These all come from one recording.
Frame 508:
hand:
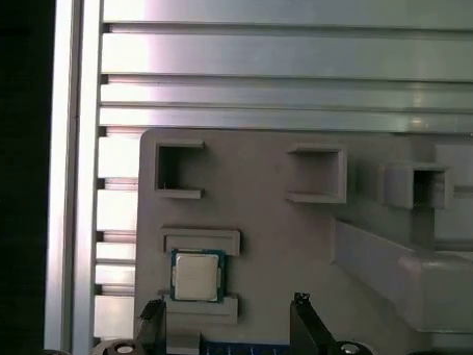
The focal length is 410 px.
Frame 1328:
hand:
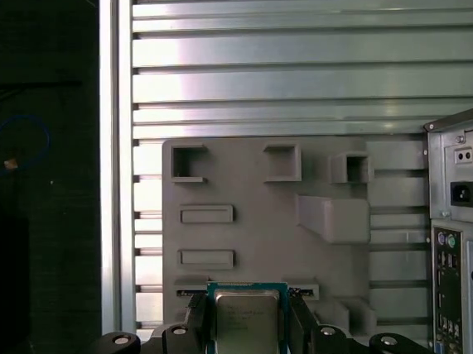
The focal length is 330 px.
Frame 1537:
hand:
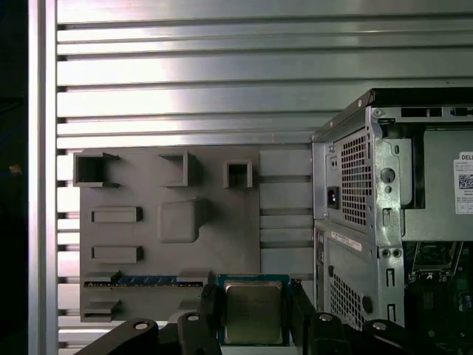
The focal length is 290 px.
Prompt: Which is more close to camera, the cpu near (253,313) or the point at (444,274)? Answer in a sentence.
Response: The closer one is the cpu near (253,313).

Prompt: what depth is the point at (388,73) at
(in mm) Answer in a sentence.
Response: The camera is 360mm from the point at (388,73).

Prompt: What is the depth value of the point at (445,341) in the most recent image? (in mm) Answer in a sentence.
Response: The point at (445,341) in the most recent image sits about 333mm away.

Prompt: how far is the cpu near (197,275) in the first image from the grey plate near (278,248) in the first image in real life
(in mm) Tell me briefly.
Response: About 63mm.

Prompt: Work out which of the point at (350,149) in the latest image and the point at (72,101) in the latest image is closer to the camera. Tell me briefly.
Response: Closer: the point at (350,149) in the latest image

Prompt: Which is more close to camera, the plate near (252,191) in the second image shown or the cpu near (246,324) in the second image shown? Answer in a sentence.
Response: The cpu is closer to the camera.

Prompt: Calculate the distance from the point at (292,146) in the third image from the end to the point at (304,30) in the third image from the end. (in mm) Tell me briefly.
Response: Roughly 97mm in a straight line.

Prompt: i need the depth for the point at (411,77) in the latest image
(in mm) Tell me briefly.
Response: Looks like 359mm.

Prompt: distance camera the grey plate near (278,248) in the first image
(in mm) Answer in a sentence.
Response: It's 308mm away.

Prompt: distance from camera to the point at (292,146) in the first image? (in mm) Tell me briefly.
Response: Approximately 286mm.

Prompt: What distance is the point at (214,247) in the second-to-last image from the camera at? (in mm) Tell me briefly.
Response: Depth: 347mm.

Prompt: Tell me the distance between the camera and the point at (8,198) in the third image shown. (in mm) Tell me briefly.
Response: Approximately 1224mm.

